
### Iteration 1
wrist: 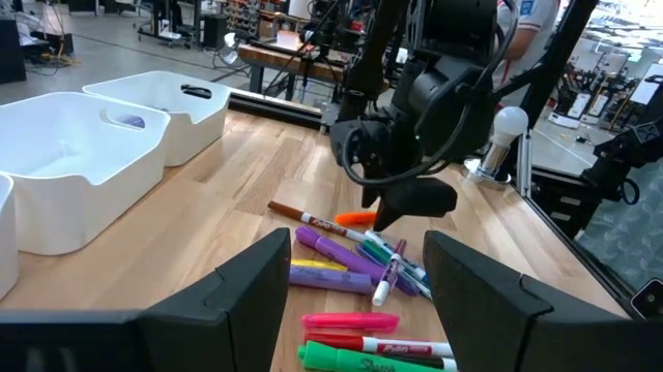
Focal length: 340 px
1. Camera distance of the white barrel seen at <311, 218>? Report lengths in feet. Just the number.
1.4
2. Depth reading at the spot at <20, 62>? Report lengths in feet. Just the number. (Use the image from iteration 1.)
9.0

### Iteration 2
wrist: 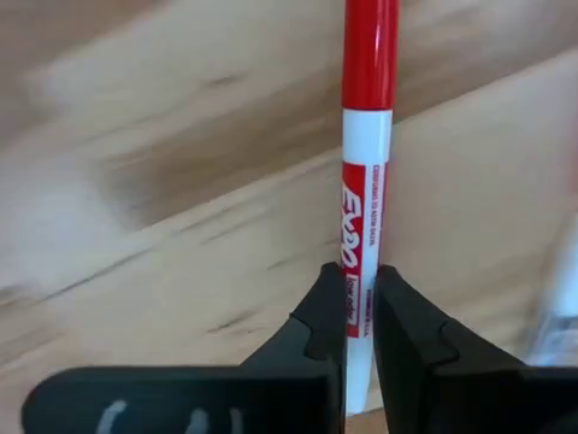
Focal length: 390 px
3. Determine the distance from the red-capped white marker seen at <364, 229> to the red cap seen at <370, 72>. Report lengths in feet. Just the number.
0.1
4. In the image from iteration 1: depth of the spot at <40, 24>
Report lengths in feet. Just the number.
11.3
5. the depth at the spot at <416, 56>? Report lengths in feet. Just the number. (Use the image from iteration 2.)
0.3

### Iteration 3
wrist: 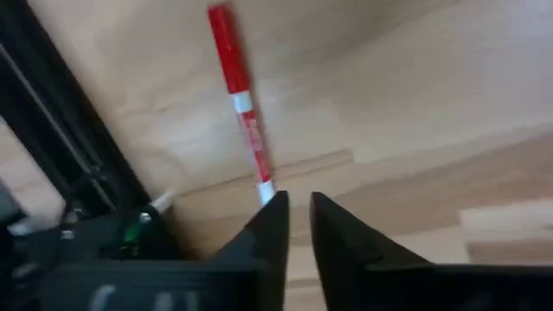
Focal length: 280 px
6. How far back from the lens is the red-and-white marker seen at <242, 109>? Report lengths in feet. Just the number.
0.6
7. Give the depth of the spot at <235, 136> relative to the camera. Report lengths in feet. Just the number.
0.6
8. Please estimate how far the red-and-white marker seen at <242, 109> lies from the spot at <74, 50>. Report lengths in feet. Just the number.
0.4
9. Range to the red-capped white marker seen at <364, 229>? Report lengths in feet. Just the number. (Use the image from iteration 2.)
0.3
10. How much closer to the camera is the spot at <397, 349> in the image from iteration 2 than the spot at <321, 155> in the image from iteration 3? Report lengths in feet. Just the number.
0.3
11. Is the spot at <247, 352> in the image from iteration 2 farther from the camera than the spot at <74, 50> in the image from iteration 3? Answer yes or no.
No
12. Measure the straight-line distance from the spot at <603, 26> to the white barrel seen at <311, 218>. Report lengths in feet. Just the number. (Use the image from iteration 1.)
15.6
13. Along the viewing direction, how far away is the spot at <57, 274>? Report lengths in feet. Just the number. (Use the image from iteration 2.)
0.4
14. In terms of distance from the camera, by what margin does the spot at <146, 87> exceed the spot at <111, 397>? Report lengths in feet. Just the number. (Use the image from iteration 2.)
0.2
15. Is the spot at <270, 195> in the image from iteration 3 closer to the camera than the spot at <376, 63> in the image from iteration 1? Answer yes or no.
Yes
